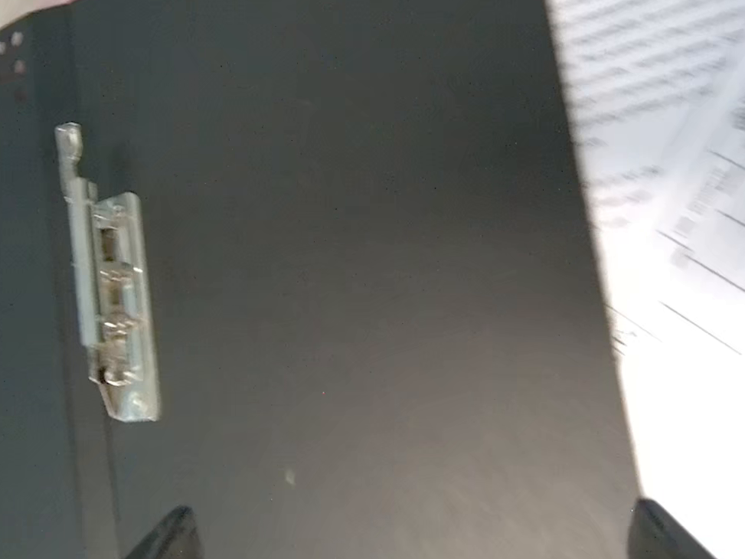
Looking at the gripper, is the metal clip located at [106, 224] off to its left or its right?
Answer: left
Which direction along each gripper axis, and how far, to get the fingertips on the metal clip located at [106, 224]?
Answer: 5.5 inches to the left; 0.8 inches down; 6.4 inches forward
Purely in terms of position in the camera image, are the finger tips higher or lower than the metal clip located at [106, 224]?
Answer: lower
